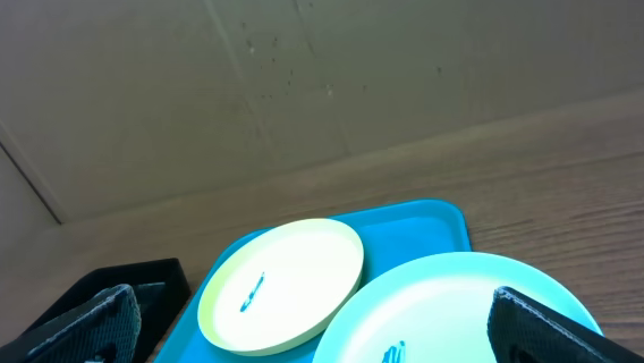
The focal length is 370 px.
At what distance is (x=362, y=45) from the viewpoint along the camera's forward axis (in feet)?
1.81

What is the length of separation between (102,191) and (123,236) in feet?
0.67

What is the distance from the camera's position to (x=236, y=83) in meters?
0.63

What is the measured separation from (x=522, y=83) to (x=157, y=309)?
21.98 inches

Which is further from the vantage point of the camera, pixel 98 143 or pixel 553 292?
pixel 98 143

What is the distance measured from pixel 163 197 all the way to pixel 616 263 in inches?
30.53

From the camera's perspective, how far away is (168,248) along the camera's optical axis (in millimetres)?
583

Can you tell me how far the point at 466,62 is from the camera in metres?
0.53

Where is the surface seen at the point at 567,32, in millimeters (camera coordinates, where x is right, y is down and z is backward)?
(323, -197, -483)

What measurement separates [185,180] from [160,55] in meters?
0.26

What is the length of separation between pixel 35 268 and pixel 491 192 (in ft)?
2.78

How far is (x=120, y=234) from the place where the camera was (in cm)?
71.7

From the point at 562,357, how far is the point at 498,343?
24 millimetres

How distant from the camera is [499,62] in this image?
52.0cm

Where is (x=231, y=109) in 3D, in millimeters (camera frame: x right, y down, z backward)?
(-163, -130, -657)

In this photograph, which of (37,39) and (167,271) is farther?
(37,39)

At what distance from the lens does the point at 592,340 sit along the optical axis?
6.6 cm

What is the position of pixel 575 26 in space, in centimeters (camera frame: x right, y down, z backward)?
(33.0, -20.2, -47.8)

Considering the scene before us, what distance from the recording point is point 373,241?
408mm

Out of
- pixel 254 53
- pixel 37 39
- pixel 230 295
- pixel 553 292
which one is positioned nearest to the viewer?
pixel 553 292

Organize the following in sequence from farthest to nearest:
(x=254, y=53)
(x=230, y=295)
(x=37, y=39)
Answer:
(x=37, y=39)
(x=254, y=53)
(x=230, y=295)

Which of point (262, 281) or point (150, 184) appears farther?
point (150, 184)

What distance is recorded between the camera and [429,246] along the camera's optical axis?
1.210 ft
